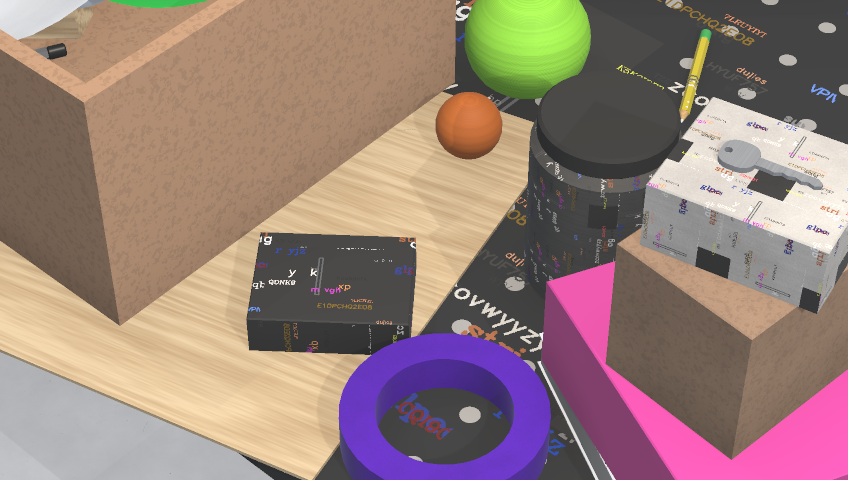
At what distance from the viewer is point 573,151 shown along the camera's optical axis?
1052mm

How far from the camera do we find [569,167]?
3.473 feet

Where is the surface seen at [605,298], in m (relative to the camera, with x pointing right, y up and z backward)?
(0.096, -0.031, -1.021)

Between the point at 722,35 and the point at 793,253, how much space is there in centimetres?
47.8

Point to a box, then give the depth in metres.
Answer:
(753, 207), 0.884 metres

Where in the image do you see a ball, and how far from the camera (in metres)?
(468,125), 1.201 metres

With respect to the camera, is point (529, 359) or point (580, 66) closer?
point (529, 359)

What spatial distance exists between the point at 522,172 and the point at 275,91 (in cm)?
17.9

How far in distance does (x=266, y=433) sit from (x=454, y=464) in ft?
0.375

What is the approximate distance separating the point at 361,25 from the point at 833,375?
0.373 m

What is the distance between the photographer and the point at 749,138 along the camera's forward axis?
919mm

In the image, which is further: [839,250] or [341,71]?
[341,71]

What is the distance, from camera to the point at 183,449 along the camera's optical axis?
191.9 cm

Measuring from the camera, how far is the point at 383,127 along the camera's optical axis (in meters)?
1.246

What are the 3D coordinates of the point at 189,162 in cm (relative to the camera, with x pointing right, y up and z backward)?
(-13.5, 4.4, -110.3)

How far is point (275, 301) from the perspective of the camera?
1102mm

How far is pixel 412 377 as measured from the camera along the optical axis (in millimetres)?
1078

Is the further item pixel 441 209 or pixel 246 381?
pixel 441 209

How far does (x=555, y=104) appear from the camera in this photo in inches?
42.51
